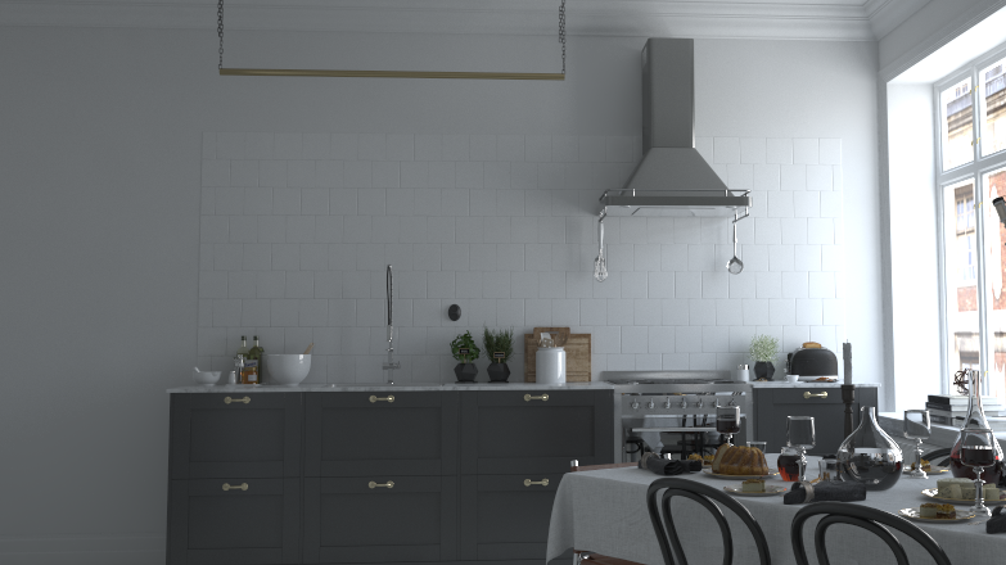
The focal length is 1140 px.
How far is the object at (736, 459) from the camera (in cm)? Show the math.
Endpoints: (711, 462), (767, 465)
Actual size ≈ 18.4 cm
Size in pixels = sqrt((767 - 711)^2 + (465 - 462)^2) = 56 px
Distance = focal length * actual size / size in pixels = 1140 * 18.4 / 56 = 374.6 cm
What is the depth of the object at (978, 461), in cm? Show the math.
Endpoints: (976, 429), (979, 510)
Actual size ≈ 20.5 cm
Size in pixels = sqrt((979 - 976)^2 + (510 - 429)^2) = 81 px
Distance = focal length * actual size / size in pixels = 1140 * 20.5 / 81 = 288.5 cm
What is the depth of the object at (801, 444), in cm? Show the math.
Endpoints: (800, 415), (800, 479)
Actual size ≈ 18.9 cm
Size in pixels = 479 - 415 = 64 px
Distance = focal length * actual size / size in pixels = 1140 * 18.9 / 64 = 336.7 cm
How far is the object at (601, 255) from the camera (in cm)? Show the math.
Endpoints: (603, 220), (596, 281)
Actual size ≈ 36.6 cm
Size in pixels = sqrt((603 - 596)^2 + (281 - 220)^2) = 61 px
Distance = focal length * actual size / size in pixels = 1140 * 36.6 / 61 = 684.0 cm
